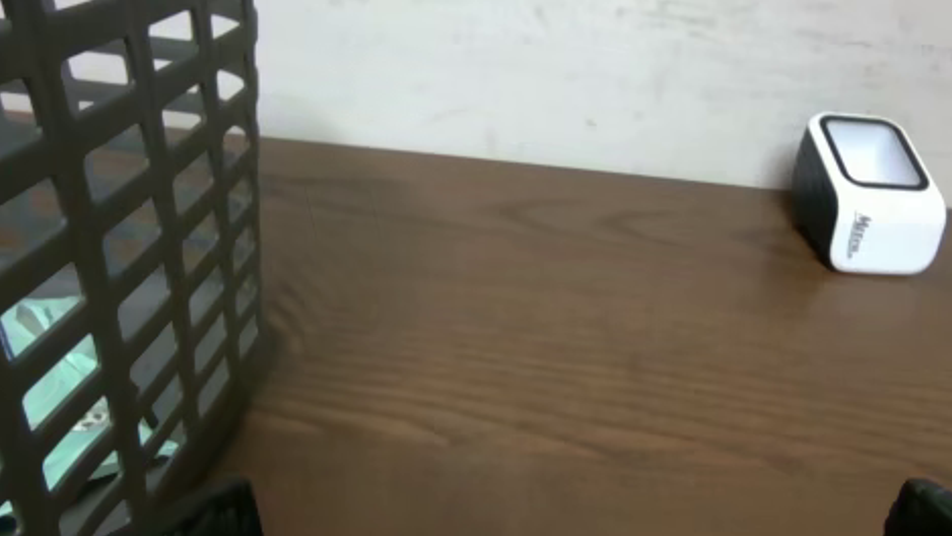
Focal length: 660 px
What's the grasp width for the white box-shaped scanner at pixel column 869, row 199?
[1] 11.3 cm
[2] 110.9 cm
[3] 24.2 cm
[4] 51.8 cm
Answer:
[1] 11.3 cm
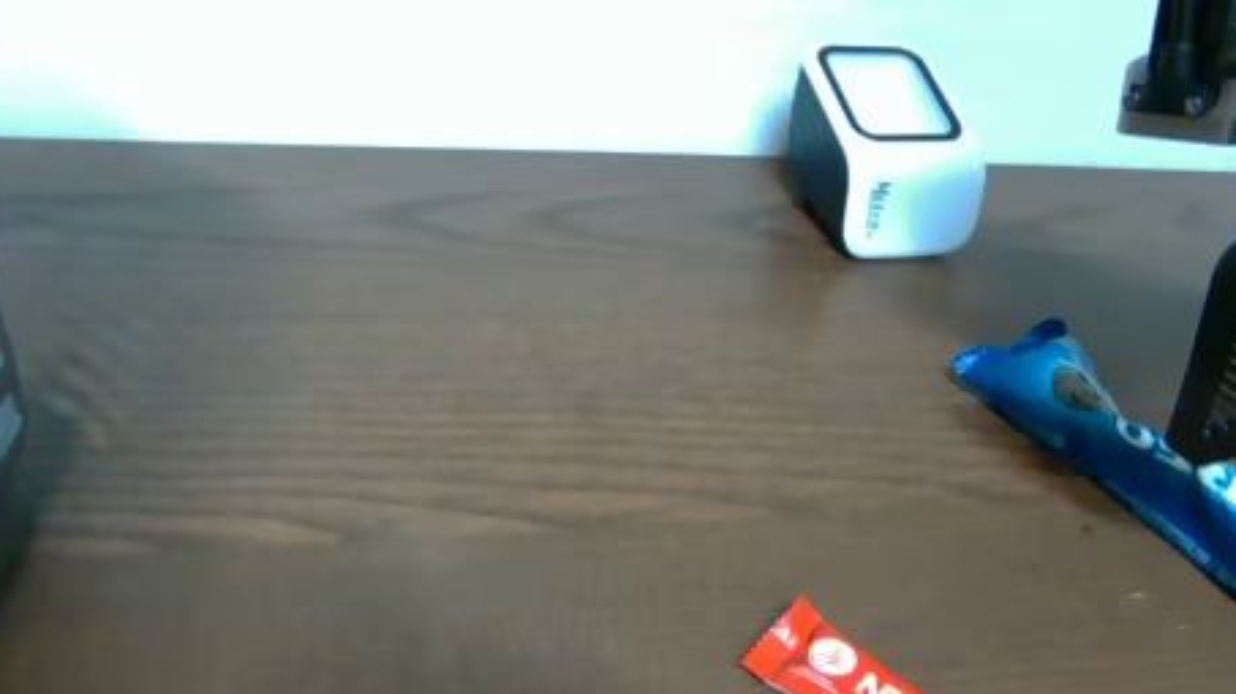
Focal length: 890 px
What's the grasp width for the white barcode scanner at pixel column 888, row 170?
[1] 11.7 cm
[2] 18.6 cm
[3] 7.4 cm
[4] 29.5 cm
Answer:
[1] 11.7 cm
